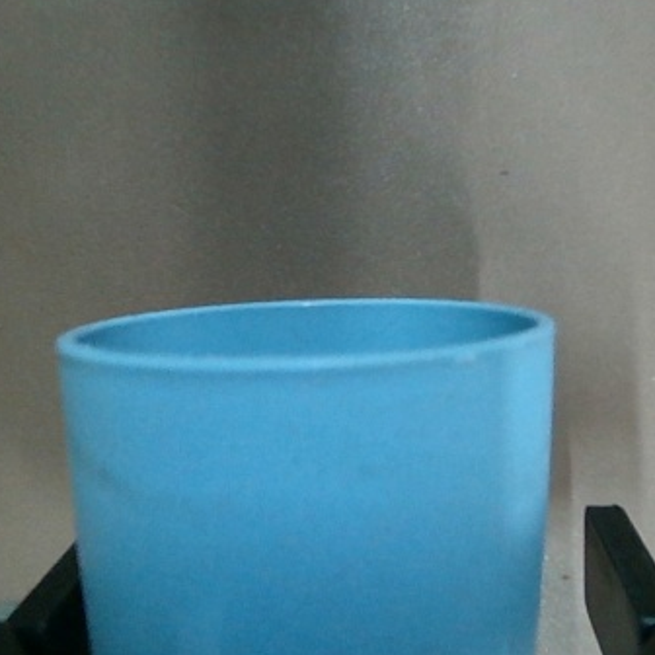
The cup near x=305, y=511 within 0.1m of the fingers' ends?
Yes.

